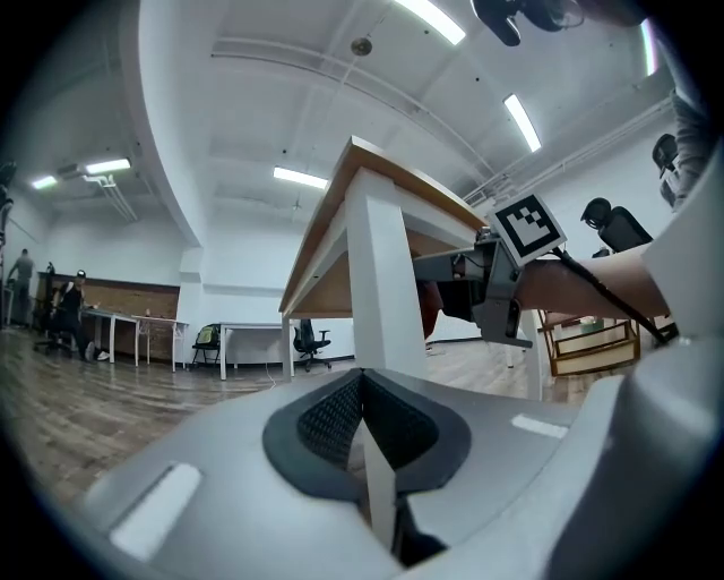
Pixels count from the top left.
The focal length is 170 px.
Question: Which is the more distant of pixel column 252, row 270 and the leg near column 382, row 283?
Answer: pixel column 252, row 270

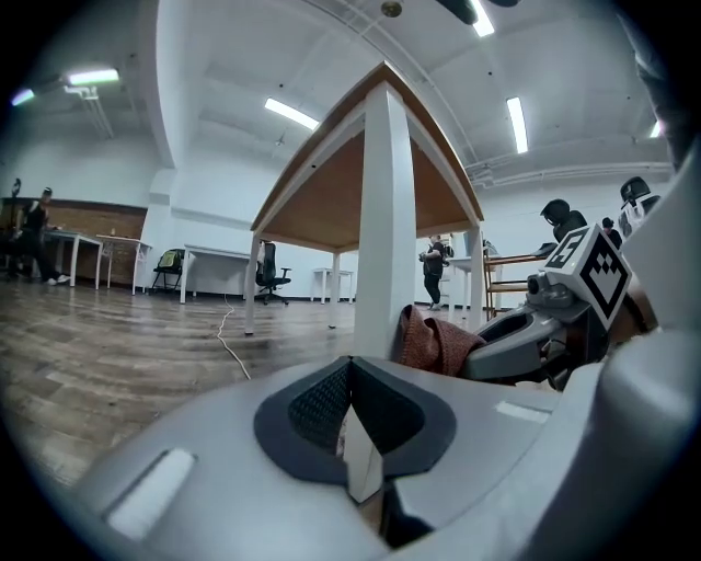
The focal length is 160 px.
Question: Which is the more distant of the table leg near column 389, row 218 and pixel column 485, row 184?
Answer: pixel column 485, row 184

